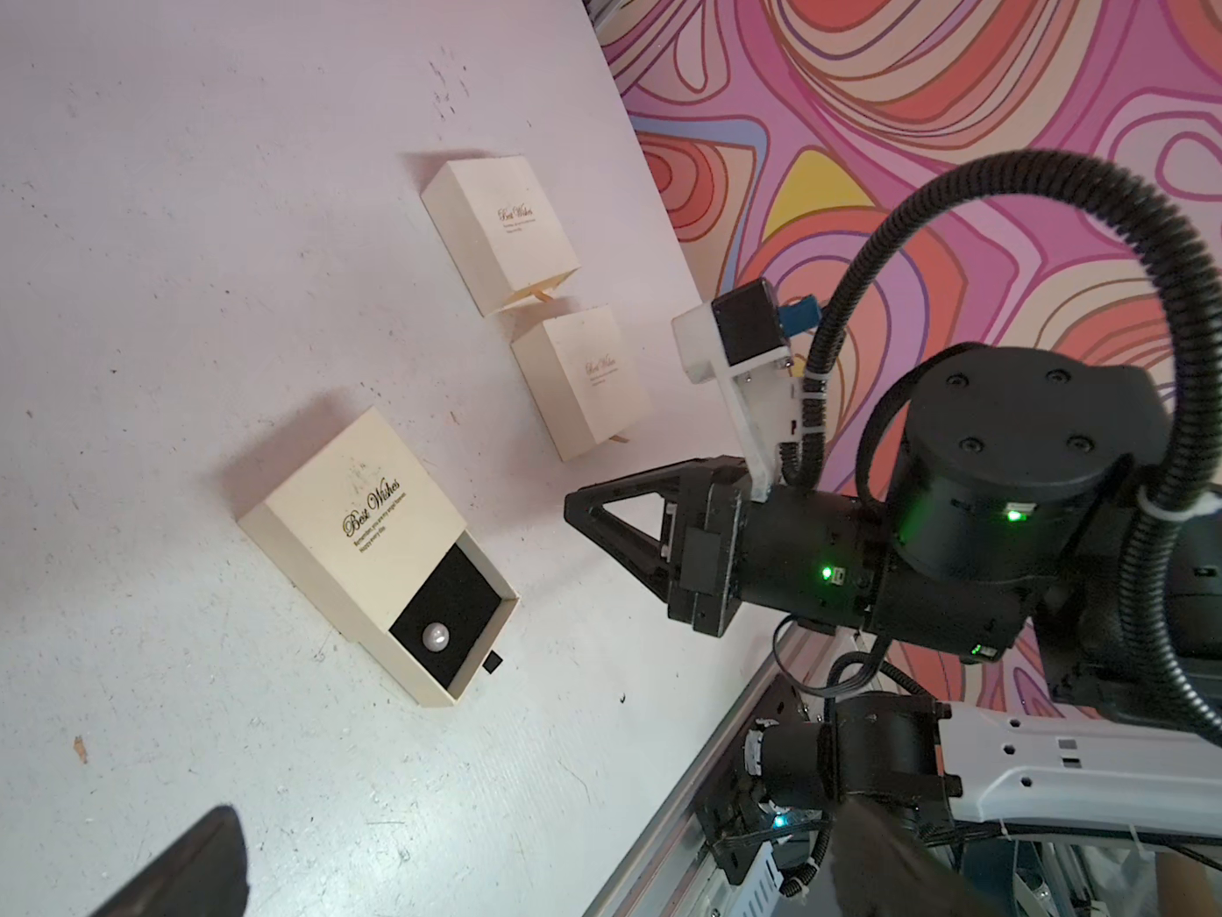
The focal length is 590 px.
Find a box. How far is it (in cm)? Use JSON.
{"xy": [361, 529], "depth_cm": 28.1}
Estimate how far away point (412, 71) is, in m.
0.443
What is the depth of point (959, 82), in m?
0.534
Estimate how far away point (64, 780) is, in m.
0.214
